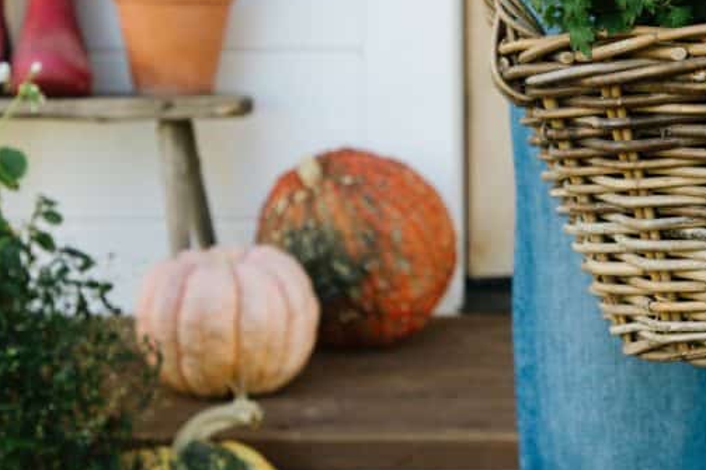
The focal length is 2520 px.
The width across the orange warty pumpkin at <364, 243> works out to 0.23 metres.
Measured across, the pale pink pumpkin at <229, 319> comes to 0.19 metres.
